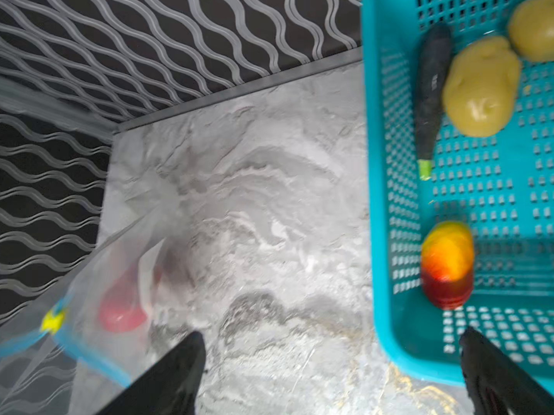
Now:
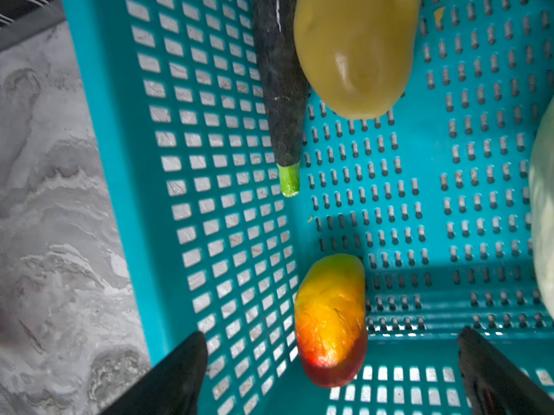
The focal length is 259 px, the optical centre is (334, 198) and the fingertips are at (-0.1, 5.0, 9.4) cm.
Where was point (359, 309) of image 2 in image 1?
[472, 249]
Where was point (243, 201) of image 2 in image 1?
[399, 181]
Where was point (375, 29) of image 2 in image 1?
[495, 90]
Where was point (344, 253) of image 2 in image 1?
[457, 221]
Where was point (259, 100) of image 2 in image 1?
[411, 126]
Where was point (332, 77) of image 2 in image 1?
[466, 113]
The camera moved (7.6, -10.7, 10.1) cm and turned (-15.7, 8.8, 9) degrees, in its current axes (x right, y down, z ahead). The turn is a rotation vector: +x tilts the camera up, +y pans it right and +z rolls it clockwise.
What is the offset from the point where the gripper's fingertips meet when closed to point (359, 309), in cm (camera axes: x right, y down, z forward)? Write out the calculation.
In image 1: (472, 249)
Lens distortion: small
Corrected for the turn = (472, 249) rotated by (15.7, -8.8, -9) degrees = (424, 159)
Shift in y = 159 − 309 = -150 px
Pixels from centre = 159 − 198 = -39 px
Depth = (focal length × move down − pixels from centre × move ahead) ÷ shift = (259 × (-10.7) − (-39) × 10.1) ÷ (-150) = (-2771.3 − (-393.9)) ÷ (-150) = -2377.4 ÷ (-150) = 15.8 cm
Right of the camera ≈ 1.5 cm
Down from the camera ≈ 6.4 cm
From the fingertips = (right, down, depth) − fingertips = (1.5, 6.4, 15.8) − (-0.1, 5.0, 9.4) = (1.6, 1.4, 6.4) cm
Between the fingers? no
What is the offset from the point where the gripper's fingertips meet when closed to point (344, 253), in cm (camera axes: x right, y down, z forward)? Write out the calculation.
In image 1: (457, 221)
Lens distortion: small
Corrected for the turn = (457, 221) rotated by (15.7, -8.8, -9) degrees = (410, 134)
Shift in y = 134 − 253 = -119 px
Pixels from centre = 134 − 198 = -64 px
Depth = (focal length × move down − pixels from centre × move ahead) ÷ shift = (259 × (-10.7) − (-64) × 10.1) ÷ (-119) = (-2771.3 − (-646.4)) ÷ (-119) = -2124.9 ÷ (-119) = 17.9 cm
Right of the camera ≈ 0.7 cm
Down from the camera ≈ 3.6 cm
From the fingertips = (right, down, depth) − fingertips = (0.7, 3.6, 17.9) − (-0.1, 5.0, 9.4) = (0.8, -1.4, 8.5) cm
Between the fingers? no
